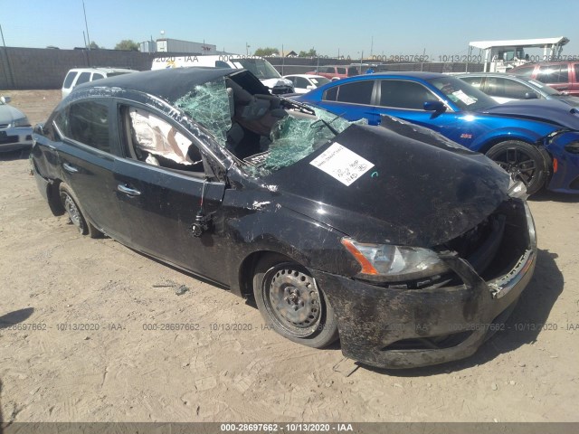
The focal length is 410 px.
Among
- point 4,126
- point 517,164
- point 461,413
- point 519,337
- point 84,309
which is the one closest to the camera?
point 461,413

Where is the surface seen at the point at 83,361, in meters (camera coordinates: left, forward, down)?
(1.39, 2.80, 0.98)

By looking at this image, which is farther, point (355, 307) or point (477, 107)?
point (477, 107)

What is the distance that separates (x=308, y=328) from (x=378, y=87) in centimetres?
459

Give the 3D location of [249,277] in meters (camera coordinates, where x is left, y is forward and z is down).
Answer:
(0.29, 2.97, 0.43)

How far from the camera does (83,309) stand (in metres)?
3.37

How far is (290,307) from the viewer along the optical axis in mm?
2777

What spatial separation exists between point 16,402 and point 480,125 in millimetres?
5359

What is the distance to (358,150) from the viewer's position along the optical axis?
292cm

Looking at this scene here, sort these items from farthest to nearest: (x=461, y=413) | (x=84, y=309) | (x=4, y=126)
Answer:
(x=4, y=126), (x=84, y=309), (x=461, y=413)

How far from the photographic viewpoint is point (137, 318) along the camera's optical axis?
127 inches

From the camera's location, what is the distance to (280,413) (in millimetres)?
2324

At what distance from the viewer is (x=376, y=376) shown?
8.34ft

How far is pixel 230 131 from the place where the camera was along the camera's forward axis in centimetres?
342

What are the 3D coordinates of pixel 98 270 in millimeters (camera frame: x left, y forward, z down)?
(1834, 3967, 516)

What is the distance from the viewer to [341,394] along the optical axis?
2.42 meters

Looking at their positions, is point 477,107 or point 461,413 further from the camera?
point 477,107

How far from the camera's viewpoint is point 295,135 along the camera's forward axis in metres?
3.51

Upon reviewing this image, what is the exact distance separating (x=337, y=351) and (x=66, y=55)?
3168 centimetres

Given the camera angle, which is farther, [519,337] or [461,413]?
[519,337]

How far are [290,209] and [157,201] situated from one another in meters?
1.22

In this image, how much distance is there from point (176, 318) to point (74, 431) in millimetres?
1049

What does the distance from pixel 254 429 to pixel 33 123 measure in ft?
49.4
